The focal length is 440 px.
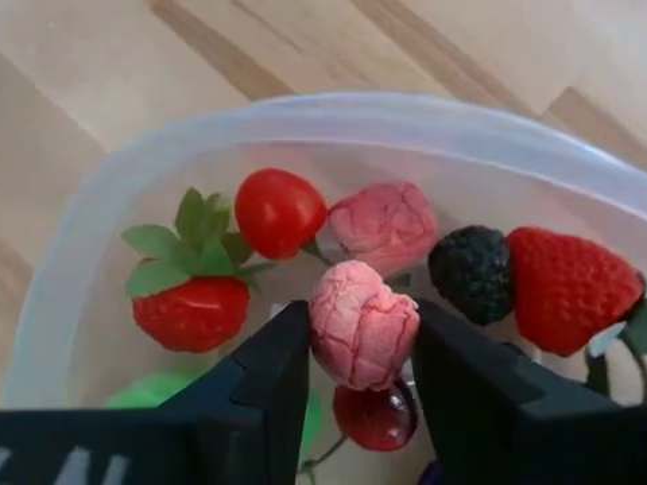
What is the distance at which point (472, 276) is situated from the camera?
0.376 ft

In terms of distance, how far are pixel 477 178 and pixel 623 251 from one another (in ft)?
0.17

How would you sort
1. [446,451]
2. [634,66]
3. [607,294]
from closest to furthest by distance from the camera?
[446,451] < [607,294] < [634,66]

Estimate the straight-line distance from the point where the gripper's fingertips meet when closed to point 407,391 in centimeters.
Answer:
2.7

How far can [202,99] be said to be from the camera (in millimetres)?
142

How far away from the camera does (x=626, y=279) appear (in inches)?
4.17

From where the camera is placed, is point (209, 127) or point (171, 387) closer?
point (171, 387)

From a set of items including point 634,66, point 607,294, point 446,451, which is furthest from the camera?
point 634,66

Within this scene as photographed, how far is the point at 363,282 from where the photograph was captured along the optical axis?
9.6 centimetres

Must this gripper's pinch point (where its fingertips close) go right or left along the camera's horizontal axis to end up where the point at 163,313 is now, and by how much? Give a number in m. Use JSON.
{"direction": "left", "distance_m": 0.050}

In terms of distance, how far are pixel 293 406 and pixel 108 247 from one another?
9.8 centimetres

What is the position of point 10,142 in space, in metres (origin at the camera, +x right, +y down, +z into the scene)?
(-0.105, -0.034, 0.146)

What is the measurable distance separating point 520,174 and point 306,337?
9.0 cm

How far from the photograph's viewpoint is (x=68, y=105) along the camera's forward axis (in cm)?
14.5

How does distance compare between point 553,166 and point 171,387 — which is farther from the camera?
point 553,166

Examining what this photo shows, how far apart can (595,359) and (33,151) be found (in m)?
0.18

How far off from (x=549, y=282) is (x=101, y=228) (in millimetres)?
136

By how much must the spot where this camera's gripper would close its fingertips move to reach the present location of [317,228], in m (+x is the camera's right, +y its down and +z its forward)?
(-0.013, -0.023, 0.010)

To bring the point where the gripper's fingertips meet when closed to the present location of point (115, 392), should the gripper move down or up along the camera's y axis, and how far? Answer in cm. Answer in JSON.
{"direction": "down", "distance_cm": 3.1}

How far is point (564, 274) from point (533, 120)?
5.4 cm

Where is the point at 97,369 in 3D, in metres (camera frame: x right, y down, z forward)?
(-0.076, 0.043, 0.148)

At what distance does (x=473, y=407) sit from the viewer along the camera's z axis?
7.0 cm

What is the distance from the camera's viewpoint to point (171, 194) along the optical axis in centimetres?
14.4

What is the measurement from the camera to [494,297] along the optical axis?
0.12m

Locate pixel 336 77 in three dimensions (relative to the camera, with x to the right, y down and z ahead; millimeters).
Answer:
(4, -52, 140)

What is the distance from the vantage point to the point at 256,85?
5.55 inches

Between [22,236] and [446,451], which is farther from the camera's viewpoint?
[22,236]
